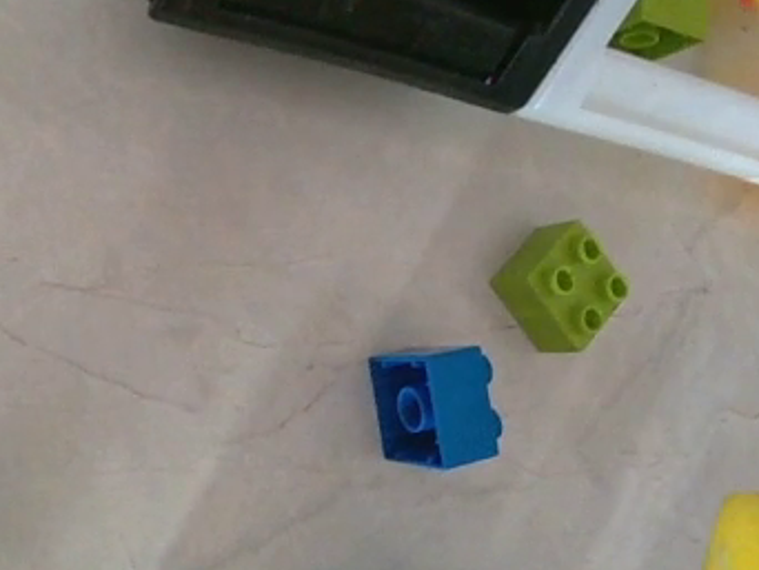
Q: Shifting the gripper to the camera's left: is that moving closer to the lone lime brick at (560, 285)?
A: no
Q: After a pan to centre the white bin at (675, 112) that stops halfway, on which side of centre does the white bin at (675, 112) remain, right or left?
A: right
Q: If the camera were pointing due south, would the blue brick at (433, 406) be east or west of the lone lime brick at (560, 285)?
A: east
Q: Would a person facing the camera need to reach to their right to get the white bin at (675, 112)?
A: no
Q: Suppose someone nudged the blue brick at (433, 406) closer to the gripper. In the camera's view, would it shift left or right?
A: left
